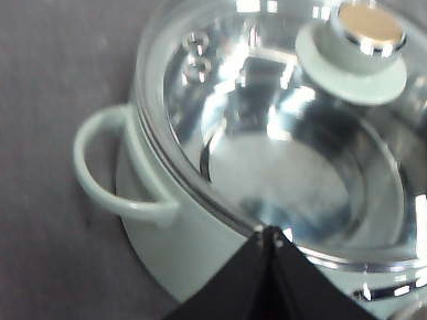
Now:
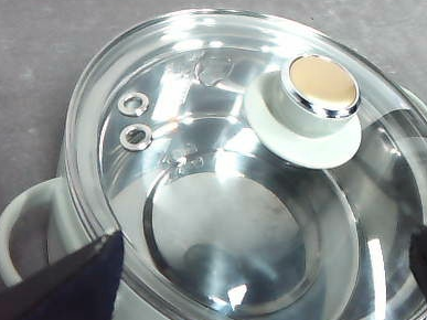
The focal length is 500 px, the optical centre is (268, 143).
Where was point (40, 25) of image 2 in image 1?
[115, 3]
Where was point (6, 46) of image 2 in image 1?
[85, 20]
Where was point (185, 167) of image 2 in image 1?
[239, 125]
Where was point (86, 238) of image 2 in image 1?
[152, 153]
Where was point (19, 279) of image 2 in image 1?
[94, 182]
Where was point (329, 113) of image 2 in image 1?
[376, 51]
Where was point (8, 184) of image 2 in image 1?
hidden
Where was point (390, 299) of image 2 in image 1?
out of view
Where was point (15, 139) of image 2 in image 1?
[91, 98]
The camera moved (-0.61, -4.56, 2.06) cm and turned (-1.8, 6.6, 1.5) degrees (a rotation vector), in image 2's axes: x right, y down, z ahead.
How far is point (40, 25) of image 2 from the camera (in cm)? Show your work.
Match in image 1: (115, 3)
Lens distortion: small
With the camera's turn undone = (115, 3) rotated by (1.8, -6.6, -1.5) degrees = (43, -16)
Parallax in y = -16 - 25 = -41 px
Pixels from centre = -16 - 143 = -159 px
Depth = (focal length × move down - pixels from centre × move ahead) / parallax = (500 × (-4.56) - (-159) × 2.06) / (-41) = (-2280 - (-327.54)) / (-41) = -1952.46 / (-41) = 47.6 cm
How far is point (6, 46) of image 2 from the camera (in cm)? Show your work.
Match in image 1: (85, 20)
Lens distortion: small
With the camera's turn undone = (85, 20) rotated by (1.8, -6.6, -1.5) degrees = (11, 2)
Parallax in y = 2 - 46 = -44 px
Pixels from centre = 2 - 143 = -141 px
Depth = (focal length × move down - pixels from centre × move ahead) / parallax = (500 × (-4.56) - (-141) × 2.06) / (-44) = (-2280 - (-290.46)) / (-44) = -1989.54 / (-44) = 45.2 cm
